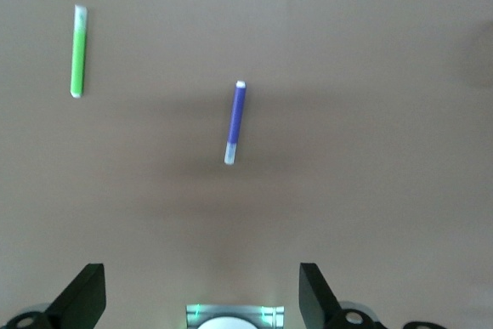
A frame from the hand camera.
**Question:** If a box is put right beside the green pen near (80, 19) on its left-hand side in the picture, is it horizontally closer to the purple pen near (240, 85) than the green pen near (80, 19) is?
**Answer:** no

**Question:** If the arm on the image's left takes whichever of the two is further left, which does it take, the purple pen near (240, 85) or the green pen near (80, 19)?
**Answer:** the green pen

**Question:** If a horizontal line sweeps up the photo from its bottom edge, which would it touch first, the purple pen near (240, 85) or the green pen near (80, 19)?
**Answer:** the purple pen

